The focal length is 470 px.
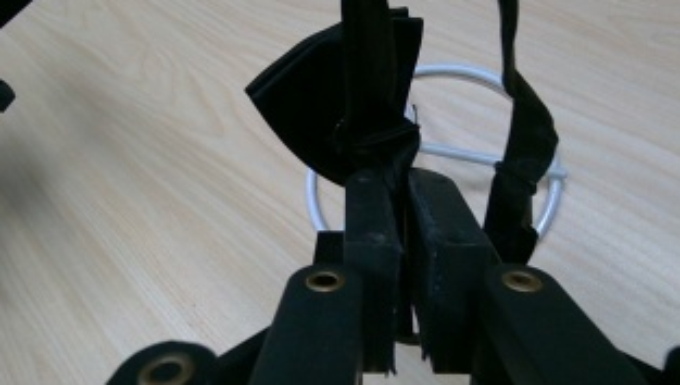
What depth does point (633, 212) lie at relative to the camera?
0.217m

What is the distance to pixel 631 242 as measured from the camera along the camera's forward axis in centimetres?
21.2

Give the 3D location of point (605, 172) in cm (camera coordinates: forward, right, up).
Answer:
(22.9, 13.1, 1.0)

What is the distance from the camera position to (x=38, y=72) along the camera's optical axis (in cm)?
40.5

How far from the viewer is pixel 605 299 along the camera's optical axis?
206mm

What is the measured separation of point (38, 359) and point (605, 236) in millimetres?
317

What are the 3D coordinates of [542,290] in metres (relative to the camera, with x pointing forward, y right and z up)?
(0.068, 0.029, -0.014)

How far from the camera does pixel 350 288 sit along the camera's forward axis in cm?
6.9

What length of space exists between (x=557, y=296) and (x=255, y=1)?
0.351 metres

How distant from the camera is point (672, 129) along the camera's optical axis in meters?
0.227

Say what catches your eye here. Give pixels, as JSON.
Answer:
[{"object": "black bow tie", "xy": [337, 101]}]

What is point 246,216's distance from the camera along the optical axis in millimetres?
281

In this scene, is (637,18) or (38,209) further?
(38,209)

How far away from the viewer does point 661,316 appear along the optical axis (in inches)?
7.75

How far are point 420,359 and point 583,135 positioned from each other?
0.460 ft

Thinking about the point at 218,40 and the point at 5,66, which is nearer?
the point at 218,40

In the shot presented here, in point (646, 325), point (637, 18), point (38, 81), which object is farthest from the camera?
point (38, 81)

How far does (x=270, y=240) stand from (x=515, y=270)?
208mm
